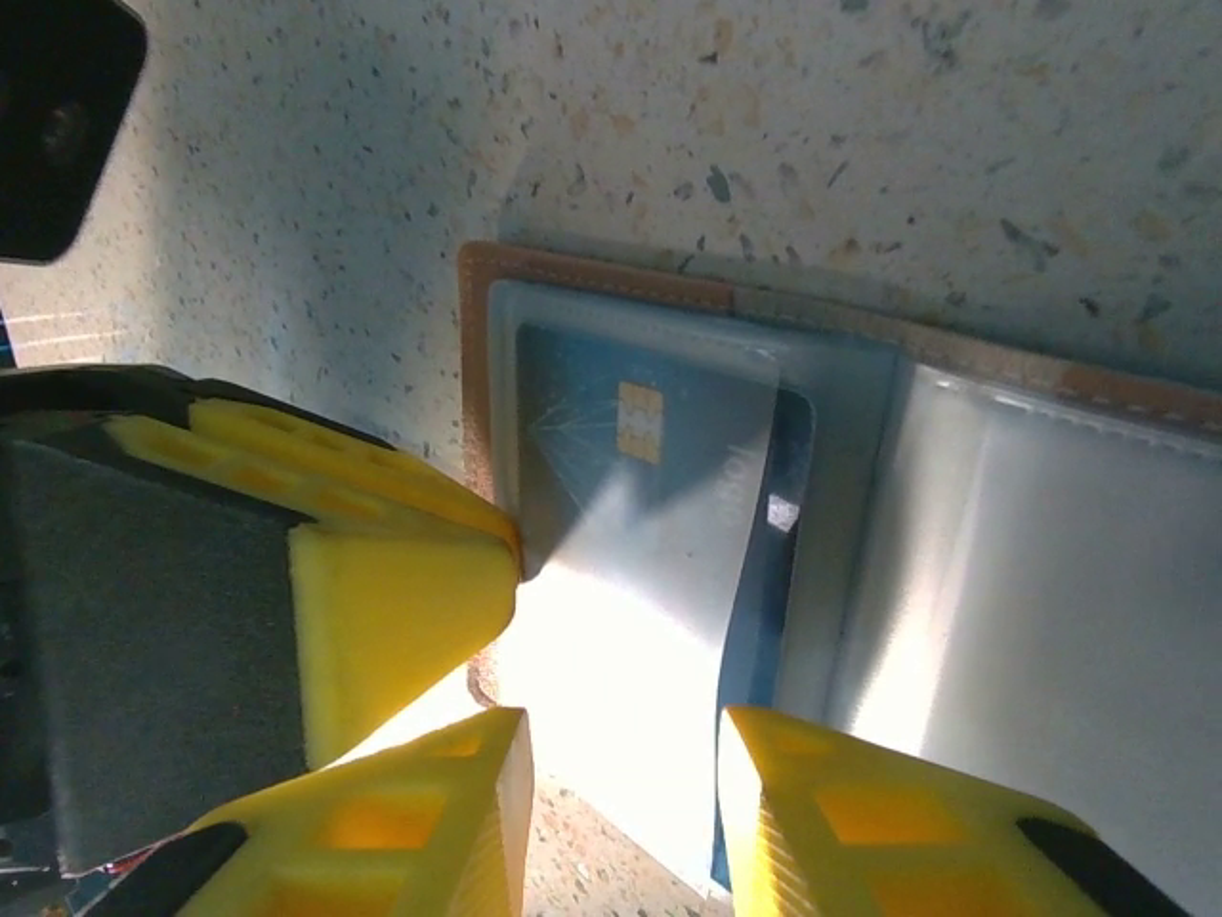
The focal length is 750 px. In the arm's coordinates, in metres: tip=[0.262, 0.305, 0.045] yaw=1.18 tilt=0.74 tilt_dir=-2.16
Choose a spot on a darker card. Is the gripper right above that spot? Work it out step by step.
Darker card: pixel (779, 554)
Where the gripper would land: (756, 644)
Offset right in the image ≈ 0.003 m
Offset up in the image ≈ 0.015 m
Image right, in the arm's axes = (cos(yaw), sin(yaw)) = (cos(1.18), sin(1.18)) = (0.381, 0.925)
Image up, in the arm's axes = (-sin(yaw), cos(yaw)) = (-0.925, 0.381)
Move = offset right · image right + offset up · image up = 0.003 · (0.381, 0.925) + 0.015 · (-0.925, 0.381) = (-0.013, 0.008) m
Target = tip + move = (0.262, 0.305) + (-0.013, 0.008) = (0.249, 0.313) m
Distance to move = √((-0.013)² + 0.008²) = 0.015 m
Lined up (within 0.02 m)? 0.015 < 0.02, so yes
